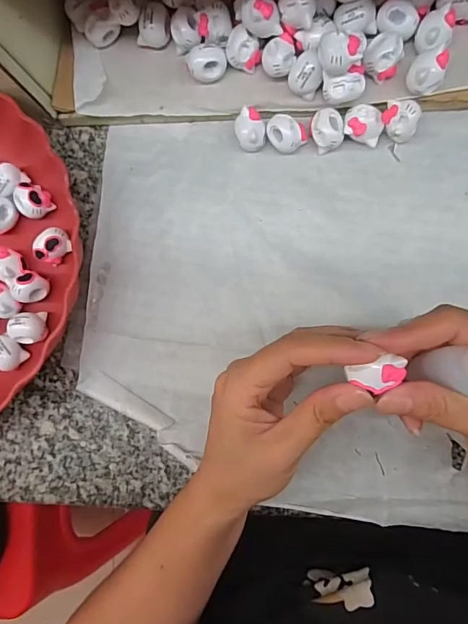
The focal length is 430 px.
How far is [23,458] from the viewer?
30.8cm

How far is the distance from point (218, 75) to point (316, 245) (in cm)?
13.1

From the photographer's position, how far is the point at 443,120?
28.2cm

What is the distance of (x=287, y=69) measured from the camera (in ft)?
0.894

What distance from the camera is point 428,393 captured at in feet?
0.636

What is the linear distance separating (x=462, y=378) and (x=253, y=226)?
16.1 centimetres

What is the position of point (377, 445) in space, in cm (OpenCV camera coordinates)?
(9.1, 8.5, 27.2)

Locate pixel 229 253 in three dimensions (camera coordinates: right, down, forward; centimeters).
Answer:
(-0.3, -4.0, 29.3)

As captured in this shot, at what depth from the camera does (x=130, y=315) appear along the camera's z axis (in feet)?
0.985

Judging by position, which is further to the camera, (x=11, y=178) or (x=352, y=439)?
(x=11, y=178)

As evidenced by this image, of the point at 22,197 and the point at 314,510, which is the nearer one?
the point at 314,510

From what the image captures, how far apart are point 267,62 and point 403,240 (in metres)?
0.143

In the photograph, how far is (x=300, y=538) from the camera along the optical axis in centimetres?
33.7

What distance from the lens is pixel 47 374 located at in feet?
1.015

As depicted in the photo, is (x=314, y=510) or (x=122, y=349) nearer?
(x=314, y=510)

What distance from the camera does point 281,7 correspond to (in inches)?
10.30

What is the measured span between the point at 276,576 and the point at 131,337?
0.204 m

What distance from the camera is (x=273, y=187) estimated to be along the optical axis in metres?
0.296

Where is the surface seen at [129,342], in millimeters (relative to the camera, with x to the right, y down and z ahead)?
(-72, 21, 298)

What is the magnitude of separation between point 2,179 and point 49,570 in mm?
537

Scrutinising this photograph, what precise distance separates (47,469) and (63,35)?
30.7 centimetres
